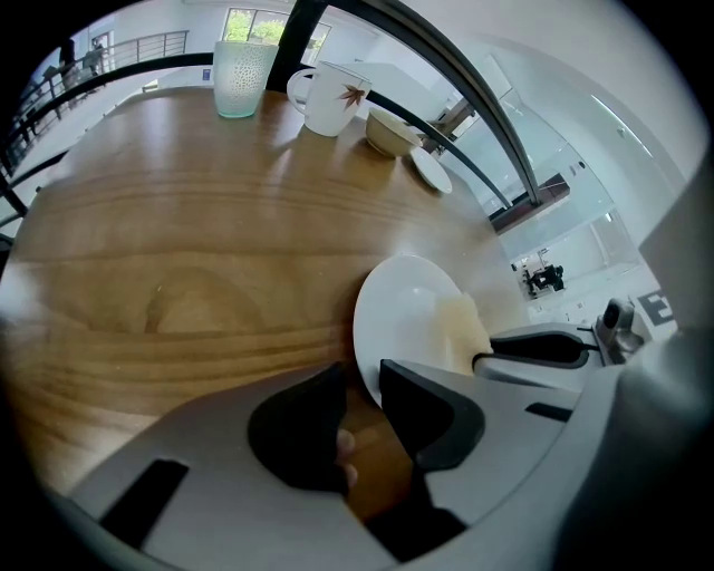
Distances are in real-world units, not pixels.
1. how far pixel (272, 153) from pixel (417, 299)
approx. 21.3 cm
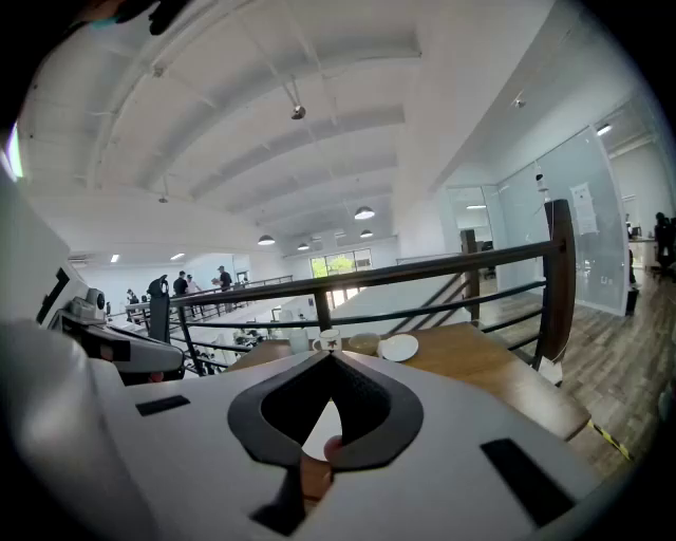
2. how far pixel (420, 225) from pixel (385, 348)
approx. 345.5 cm
